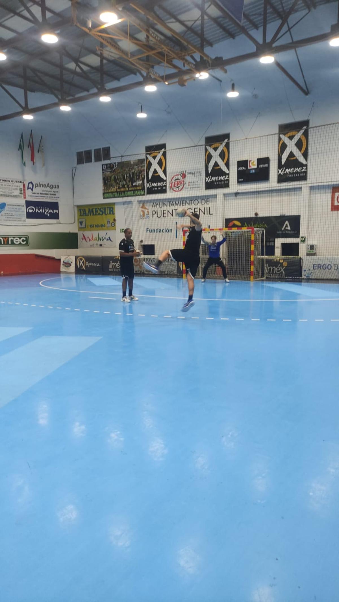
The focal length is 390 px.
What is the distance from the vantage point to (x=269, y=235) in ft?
63.0

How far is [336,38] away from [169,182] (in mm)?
11333

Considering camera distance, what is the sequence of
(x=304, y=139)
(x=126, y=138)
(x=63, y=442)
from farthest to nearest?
1. (x=126, y=138)
2. (x=304, y=139)
3. (x=63, y=442)

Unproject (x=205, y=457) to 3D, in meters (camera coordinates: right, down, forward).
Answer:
(0.28, 1.21, 2.98)

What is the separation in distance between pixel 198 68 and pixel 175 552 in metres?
15.1

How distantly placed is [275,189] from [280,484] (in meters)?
18.0

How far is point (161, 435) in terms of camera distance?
3.32 m

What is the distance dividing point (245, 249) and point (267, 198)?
323 centimetres

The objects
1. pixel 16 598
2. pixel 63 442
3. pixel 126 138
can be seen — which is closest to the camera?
pixel 16 598

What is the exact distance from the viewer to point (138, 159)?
22.6m

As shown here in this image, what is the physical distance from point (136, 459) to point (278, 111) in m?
19.0

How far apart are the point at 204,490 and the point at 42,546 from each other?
1.03 m

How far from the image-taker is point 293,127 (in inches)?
703

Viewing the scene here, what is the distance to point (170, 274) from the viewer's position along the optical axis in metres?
20.2

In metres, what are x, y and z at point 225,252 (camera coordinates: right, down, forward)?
(2.80, -2.41, 19.36)

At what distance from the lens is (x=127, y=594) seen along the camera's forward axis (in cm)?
182

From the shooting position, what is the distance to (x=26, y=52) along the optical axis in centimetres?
1747

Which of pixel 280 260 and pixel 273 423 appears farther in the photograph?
pixel 280 260

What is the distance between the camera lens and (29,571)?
1951mm

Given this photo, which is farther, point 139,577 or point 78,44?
point 78,44

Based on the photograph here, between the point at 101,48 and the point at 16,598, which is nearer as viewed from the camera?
the point at 16,598

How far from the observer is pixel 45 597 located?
1.81 metres

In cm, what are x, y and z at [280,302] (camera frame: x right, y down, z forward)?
(301, 4, 1055)
